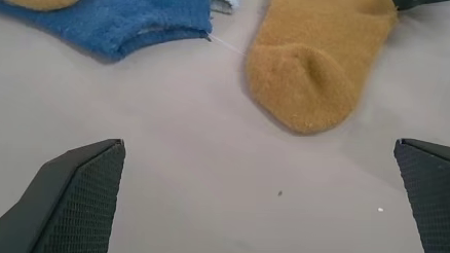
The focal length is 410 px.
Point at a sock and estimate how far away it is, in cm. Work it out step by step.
Location: (324, 31)
Opposite edges: (262, 25), (367, 75)
Size in the image = √((367 − 262)² + (75 − 25)²) = 116 px
Real size ≈ 7.1 cm
Depth = focal length × real size ÷ size in the image = 410 × 7.1 ÷ 116 = 25.1 cm
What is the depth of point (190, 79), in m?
0.221
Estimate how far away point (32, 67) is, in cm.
20.4
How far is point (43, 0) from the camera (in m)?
0.224
